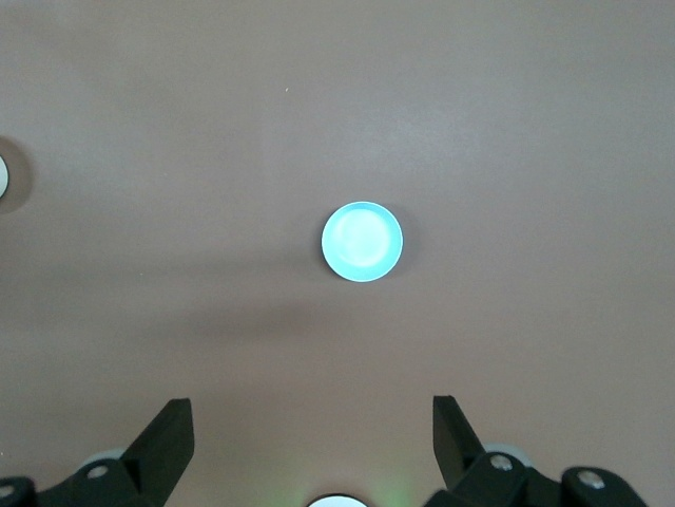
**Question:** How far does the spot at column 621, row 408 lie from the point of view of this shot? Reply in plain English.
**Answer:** From where the picture was taken, the spot at column 621, row 408 is about 69.1cm away.

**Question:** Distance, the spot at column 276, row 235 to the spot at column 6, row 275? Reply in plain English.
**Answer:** A straight line from the spot at column 276, row 235 to the spot at column 6, row 275 would be 45.3cm long.

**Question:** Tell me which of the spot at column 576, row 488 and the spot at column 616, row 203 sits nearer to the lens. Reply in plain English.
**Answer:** Of the spot at column 576, row 488 and the spot at column 616, row 203, nearest the camera position is the spot at column 576, row 488.

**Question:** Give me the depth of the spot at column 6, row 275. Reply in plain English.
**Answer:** From the lens, the spot at column 6, row 275 is about 66.4cm away.

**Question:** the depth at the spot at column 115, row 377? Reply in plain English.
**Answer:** The distance between the camera and the spot at column 115, row 377 comes out to 69.5cm.

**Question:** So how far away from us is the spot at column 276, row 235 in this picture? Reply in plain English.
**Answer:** From the lens, the spot at column 276, row 235 is about 64.6cm away.

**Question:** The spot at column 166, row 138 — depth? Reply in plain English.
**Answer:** The distance between the camera and the spot at column 166, row 138 comes out to 62.1cm.

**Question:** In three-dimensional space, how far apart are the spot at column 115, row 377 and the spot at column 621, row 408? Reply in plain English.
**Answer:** Taking depth into account, the spot at column 115, row 377 and the spot at column 621, row 408 are 86.9cm apart.

